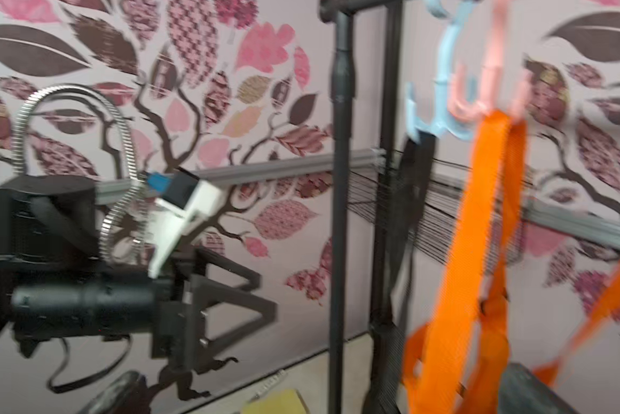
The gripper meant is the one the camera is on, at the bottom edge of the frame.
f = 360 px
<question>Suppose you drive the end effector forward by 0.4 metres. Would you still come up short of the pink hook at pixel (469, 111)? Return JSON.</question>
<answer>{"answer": false}</answer>
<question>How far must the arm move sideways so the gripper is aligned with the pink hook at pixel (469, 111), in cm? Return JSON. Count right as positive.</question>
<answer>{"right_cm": 10.4}</answer>
